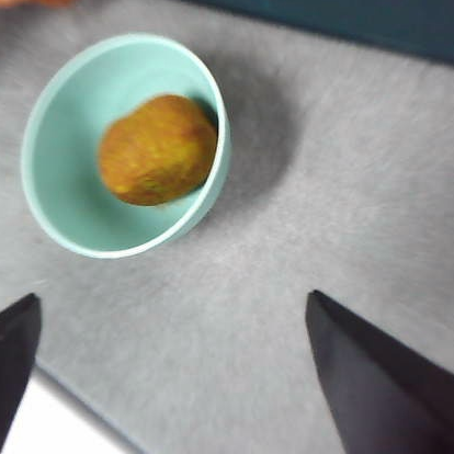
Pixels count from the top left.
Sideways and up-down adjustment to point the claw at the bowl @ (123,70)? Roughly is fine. Adjust 29 millimetres left and 33 millimetres up.
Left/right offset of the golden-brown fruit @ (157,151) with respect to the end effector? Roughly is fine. Roughly 8 millimetres left for the golden-brown fruit @ (157,151).
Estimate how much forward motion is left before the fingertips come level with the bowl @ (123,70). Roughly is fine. 189 millimetres in the pointing direction.
